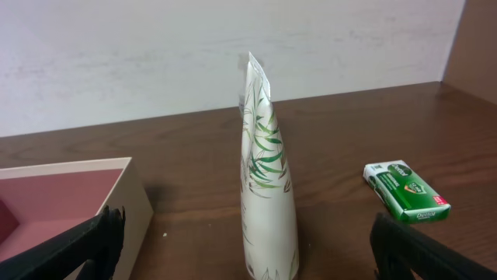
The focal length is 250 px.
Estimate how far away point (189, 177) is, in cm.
39.6
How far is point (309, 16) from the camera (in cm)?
51.5
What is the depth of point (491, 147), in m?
0.385
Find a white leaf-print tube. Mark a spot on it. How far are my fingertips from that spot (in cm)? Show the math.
Where the fingertips would meet: at (245, 231), depth ≈ 9.5 cm
White leaf-print tube: at (267, 179), depth ≈ 16.8 cm
Forward = object depth - fingertip depth = 16.8 - 9.5 = 7.3 cm
Right of the fingertips ≈ 1.4 cm
Down from the fingertips ≈ -0.8 cm
Total distance = √(forward² + right² + down²) = √(7.3² + 1.4² + (-0.8)²) = 7.5 cm
